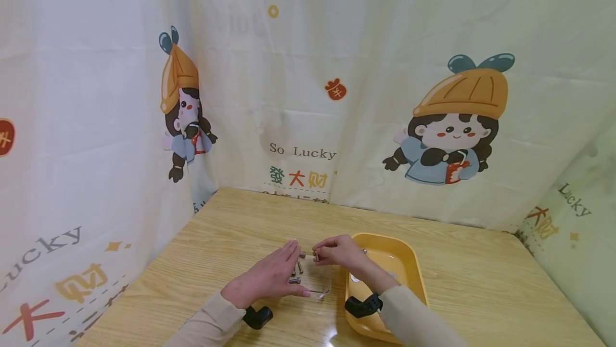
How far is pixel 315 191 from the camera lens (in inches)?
30.29

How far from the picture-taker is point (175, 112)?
496 mm

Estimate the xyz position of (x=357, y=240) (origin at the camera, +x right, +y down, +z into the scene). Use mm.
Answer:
(126, 193, 574)

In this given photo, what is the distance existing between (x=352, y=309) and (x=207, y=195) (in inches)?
24.81

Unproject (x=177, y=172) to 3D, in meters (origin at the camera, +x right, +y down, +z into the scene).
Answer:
(-0.323, -0.001, 0.547)

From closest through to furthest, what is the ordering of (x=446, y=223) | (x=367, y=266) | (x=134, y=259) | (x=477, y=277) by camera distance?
(x=367, y=266) → (x=134, y=259) → (x=477, y=277) → (x=446, y=223)

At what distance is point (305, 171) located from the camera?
736 millimetres

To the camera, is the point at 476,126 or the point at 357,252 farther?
the point at 476,126

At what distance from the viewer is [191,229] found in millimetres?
635

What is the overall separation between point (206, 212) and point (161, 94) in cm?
40.3

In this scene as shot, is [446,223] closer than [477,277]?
No

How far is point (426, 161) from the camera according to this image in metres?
0.62

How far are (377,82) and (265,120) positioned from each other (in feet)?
1.09

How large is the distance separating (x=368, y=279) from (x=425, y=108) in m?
0.46

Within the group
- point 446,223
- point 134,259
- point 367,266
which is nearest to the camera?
point 367,266

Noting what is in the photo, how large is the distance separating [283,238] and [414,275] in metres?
0.35

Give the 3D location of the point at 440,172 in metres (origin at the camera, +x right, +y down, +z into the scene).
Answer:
(0.373, -0.004, 0.631)

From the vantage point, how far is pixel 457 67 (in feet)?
1.63

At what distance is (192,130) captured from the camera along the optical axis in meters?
0.64

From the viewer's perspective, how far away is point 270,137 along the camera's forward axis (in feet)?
2.27

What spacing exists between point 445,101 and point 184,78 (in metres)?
0.65

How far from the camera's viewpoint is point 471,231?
2.279 ft

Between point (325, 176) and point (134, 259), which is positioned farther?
point (325, 176)
